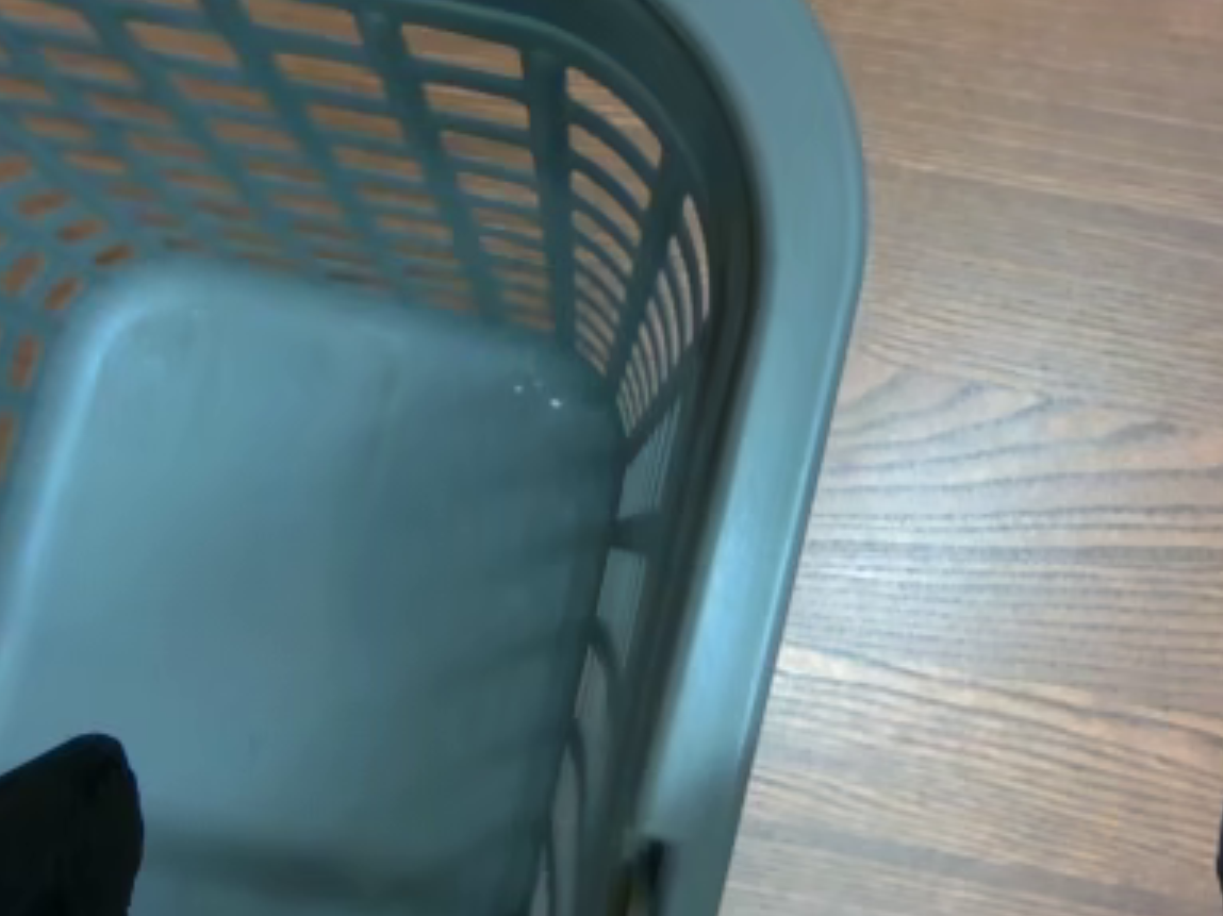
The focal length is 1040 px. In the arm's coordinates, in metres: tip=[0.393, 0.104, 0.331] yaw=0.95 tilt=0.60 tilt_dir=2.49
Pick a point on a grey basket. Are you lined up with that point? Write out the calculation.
Grey basket: pixel (250, 199)
Going straight down, the gripper lands at: (647, 723)
Error right in the image ≈ -0.127 m
Error up in the image ≈ 0.138 m
Image right, in the arm's axes = (cos(yaw), sin(yaw)) = (cos(0.95), sin(0.95)) = (0.582, 0.813)
Image up, in the arm's axes = (-sin(yaw), cos(yaw)) = (-0.813, 0.582)
Move = error right * image right + error up * image up = -0.127 * (0.582, 0.813) + 0.138 * (-0.813, 0.582) = (-0.186, -0.023) m
New position = tip + move = (0.393, 0.104) + (-0.186, -0.023) = (0.207, 0.081) m
Length of the move = sqrt((-0.186)^2 + (-0.023)^2) = 0.187 m
Lined up (within 0.02 m)? 0.187 >= 0.02, so no
